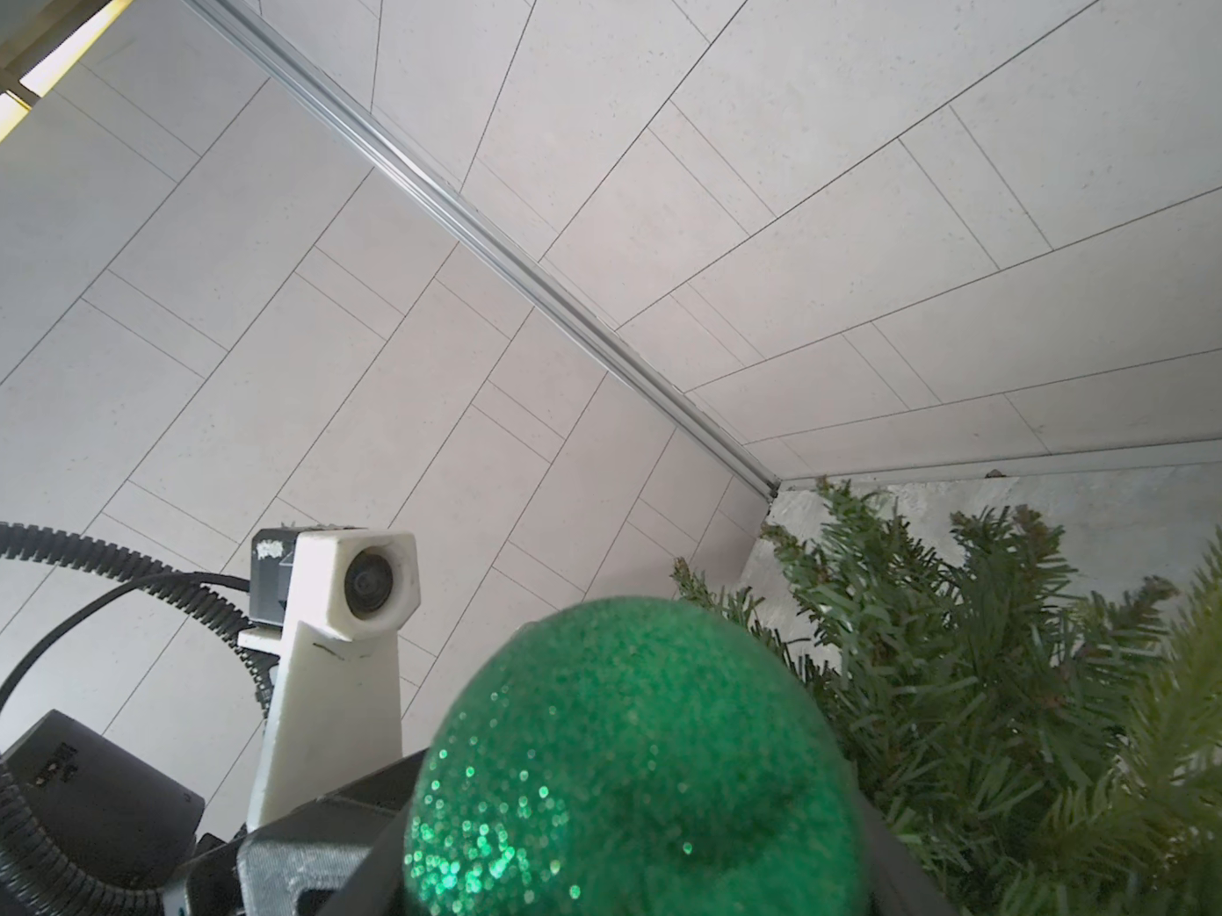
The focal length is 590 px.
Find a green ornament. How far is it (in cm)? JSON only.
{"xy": [633, 818], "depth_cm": 6.3}
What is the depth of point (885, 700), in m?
0.15
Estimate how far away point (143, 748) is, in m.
0.60
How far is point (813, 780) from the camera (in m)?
0.07
